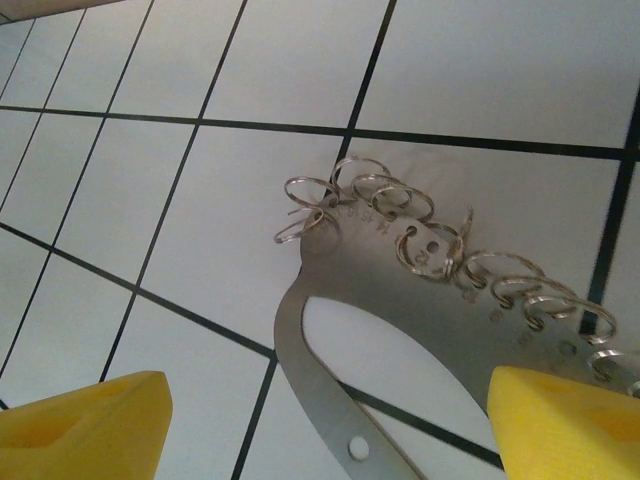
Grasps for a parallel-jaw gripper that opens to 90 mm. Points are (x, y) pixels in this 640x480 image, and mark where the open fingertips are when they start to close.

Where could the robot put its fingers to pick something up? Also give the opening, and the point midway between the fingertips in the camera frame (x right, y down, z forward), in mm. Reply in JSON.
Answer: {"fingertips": [[570, 352], [607, 270]], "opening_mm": 26, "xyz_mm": [77, 19, 112]}

